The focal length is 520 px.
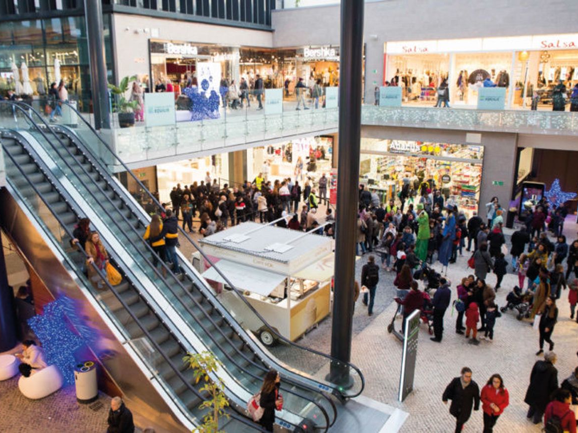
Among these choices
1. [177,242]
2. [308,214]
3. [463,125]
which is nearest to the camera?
[177,242]

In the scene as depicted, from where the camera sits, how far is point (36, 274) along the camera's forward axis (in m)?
10.1

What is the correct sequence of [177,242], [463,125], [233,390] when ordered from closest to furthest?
[233,390] → [177,242] → [463,125]

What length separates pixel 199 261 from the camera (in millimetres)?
12633

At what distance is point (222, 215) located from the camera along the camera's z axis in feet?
57.6

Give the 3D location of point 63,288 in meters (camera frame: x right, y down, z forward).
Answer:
(-4.04, 1.30, 9.34)

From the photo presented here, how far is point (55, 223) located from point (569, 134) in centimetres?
1709

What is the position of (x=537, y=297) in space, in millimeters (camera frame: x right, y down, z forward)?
(5297, 1727, 11102)

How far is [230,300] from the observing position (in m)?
10.9

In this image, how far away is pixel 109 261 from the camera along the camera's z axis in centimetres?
972

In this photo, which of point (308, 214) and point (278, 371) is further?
point (308, 214)

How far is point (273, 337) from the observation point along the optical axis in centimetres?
1041

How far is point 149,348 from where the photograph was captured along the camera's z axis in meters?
8.31

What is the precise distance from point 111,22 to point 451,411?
2015 cm

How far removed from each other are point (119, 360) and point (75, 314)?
1330mm

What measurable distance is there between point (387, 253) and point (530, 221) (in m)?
5.31

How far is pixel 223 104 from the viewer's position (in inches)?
693

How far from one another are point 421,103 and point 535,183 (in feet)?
23.9

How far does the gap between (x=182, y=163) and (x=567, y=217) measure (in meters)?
16.5

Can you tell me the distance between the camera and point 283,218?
14945 millimetres

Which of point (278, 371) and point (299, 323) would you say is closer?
point (278, 371)

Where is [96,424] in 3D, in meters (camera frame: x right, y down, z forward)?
(-3.22, 3.50, 8.73)

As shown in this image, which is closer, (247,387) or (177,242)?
(247,387)
